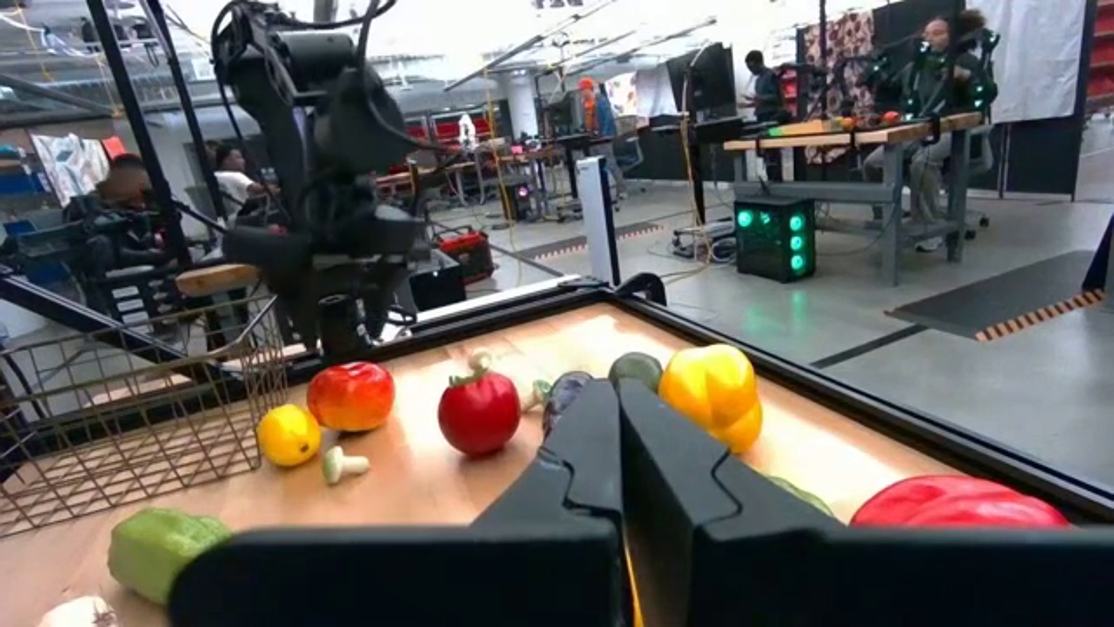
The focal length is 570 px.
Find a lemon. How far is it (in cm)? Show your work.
Location: (288, 429)
Opposite edges: (275, 408), (302, 463)
Span in pixels = sqrt((302 - 275)^2 + (463 - 408)^2) = 61 px
Actual span ≈ 5.4 cm
Depth = focal length * actual span / span in pixels = 570 * 5.4 / 61 = 50.5 cm
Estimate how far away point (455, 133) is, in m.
5.051
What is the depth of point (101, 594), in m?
0.383
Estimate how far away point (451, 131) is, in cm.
503.9
